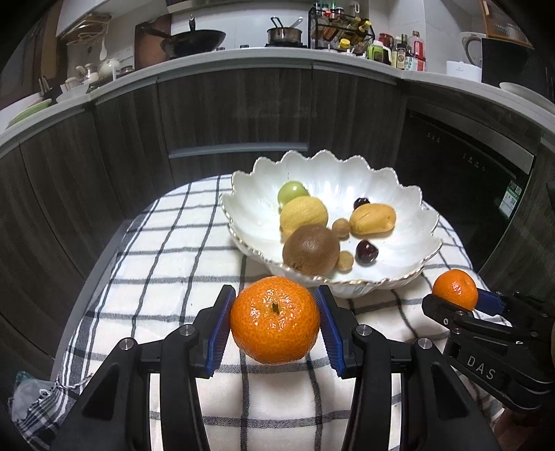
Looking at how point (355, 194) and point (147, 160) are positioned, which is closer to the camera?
point (355, 194)

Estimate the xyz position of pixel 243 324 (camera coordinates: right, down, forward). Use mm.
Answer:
(-15, 41, 92)

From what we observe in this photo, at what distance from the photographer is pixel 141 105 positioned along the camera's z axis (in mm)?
616

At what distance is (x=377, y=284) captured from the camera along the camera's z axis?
160mm

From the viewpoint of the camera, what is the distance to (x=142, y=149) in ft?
2.446

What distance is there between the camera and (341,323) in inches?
3.11

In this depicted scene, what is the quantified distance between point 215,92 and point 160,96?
0.749 feet

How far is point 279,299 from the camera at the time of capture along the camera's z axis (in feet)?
0.314

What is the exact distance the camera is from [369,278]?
0.226 meters

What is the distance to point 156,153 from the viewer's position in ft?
2.528

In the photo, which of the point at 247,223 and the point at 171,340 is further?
the point at 247,223

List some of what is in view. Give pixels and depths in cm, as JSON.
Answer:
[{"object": "black-and-white checked cloth", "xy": [167, 250], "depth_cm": 26.9}, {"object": "mandarin", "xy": [275, 319], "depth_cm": 8.9}, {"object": "white scalloped bowl", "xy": [243, 208], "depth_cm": 27.7}]

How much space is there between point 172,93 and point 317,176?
68.9cm

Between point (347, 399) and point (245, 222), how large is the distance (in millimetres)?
225

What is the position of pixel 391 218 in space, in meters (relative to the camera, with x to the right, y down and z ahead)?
(0.162, -0.024, 0.265)

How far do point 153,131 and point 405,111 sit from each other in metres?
1.038

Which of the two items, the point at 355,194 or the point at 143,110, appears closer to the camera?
the point at 355,194

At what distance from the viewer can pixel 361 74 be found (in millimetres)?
587
